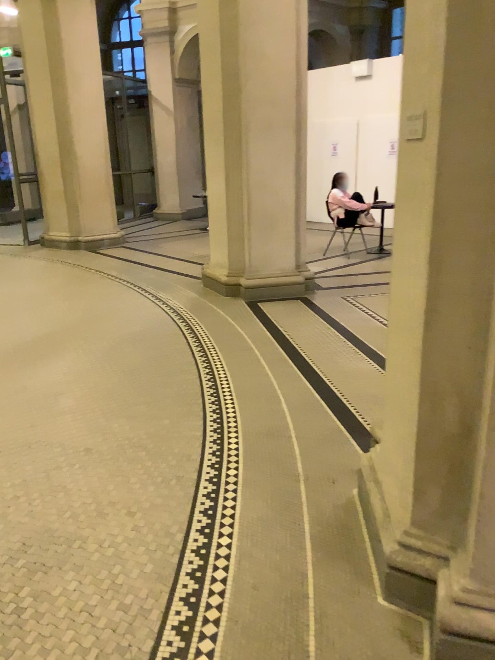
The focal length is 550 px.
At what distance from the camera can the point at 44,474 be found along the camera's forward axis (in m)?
2.74

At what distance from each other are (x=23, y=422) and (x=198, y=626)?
6.25 feet

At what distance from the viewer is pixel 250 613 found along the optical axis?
1.88m

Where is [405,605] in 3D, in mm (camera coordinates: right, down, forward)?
(538, 963, 1857)

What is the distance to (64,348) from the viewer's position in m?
4.49

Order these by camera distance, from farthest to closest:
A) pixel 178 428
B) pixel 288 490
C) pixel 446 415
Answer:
pixel 178 428 > pixel 288 490 > pixel 446 415

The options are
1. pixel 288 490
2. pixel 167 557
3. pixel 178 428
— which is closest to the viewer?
pixel 167 557

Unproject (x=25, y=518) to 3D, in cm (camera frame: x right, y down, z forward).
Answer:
(-97, 86, 241)

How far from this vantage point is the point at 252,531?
229 centimetres

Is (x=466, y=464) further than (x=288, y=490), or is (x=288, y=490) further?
(x=288, y=490)

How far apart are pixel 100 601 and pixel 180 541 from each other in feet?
1.29

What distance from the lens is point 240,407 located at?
11.2ft

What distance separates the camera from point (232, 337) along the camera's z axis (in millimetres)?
4629

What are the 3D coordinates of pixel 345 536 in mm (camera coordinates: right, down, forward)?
(404, 871, 2229)

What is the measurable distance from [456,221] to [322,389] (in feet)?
7.22

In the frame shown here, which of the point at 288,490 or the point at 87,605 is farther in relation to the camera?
the point at 288,490

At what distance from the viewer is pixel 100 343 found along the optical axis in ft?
15.0

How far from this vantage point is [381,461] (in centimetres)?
225

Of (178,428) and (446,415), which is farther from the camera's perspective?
(178,428)

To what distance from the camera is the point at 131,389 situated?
369cm

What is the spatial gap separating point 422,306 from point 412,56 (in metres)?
0.78

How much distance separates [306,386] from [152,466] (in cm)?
129

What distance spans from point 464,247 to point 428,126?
1.23ft
